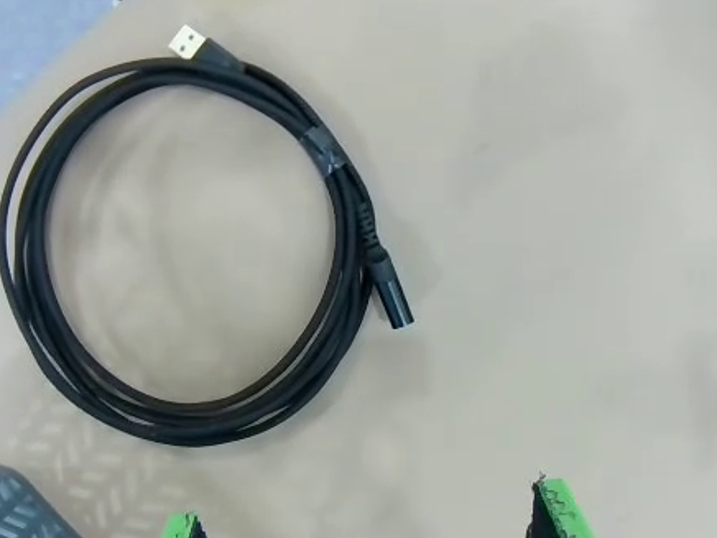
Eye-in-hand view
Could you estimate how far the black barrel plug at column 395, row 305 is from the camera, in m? 0.255 m.
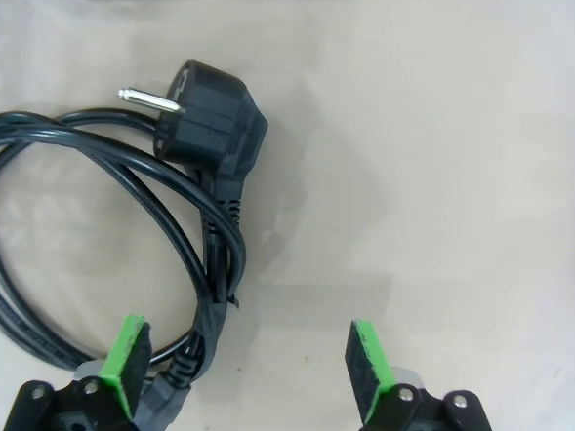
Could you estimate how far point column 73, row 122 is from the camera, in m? 0.137 m.
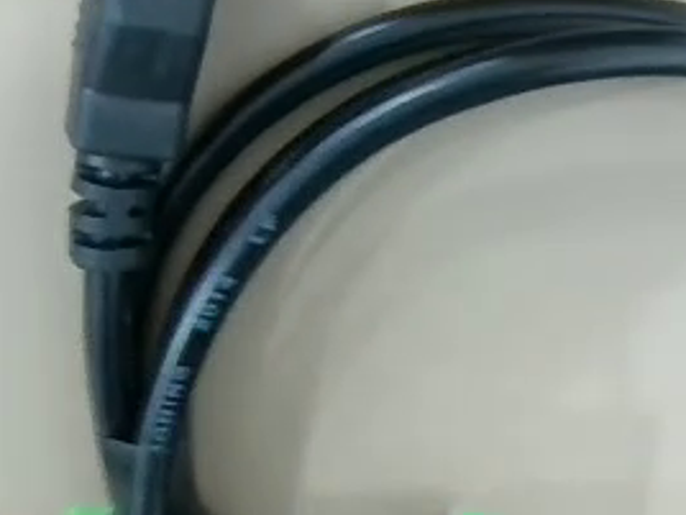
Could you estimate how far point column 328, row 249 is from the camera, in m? 0.144 m.
